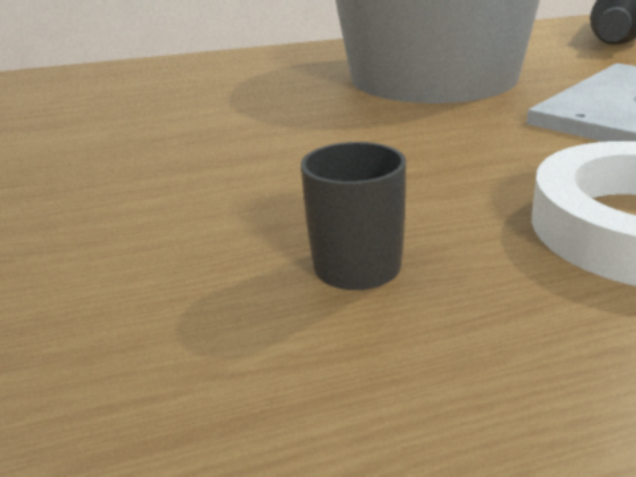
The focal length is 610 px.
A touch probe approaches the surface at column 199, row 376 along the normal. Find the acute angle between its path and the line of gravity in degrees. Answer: 0
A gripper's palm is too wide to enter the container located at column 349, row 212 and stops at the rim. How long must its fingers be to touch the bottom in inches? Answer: 1.9
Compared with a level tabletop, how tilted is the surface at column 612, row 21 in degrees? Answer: 90
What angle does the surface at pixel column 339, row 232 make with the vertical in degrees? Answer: 1
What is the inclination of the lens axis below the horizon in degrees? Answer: 30
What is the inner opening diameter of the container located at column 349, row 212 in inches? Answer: 1.6
